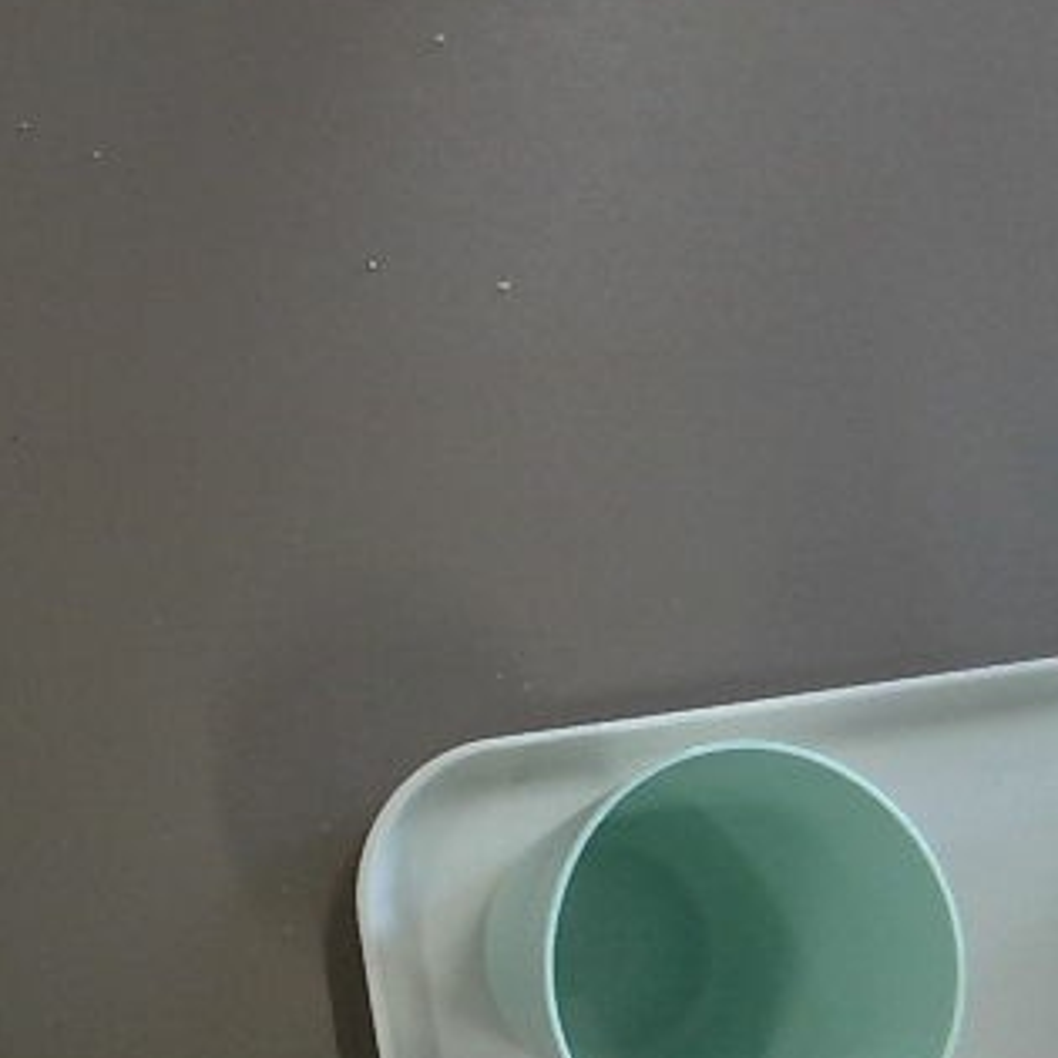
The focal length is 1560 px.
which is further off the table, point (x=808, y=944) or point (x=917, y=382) point (x=808, y=944)
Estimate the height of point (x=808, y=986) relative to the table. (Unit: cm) 4.1
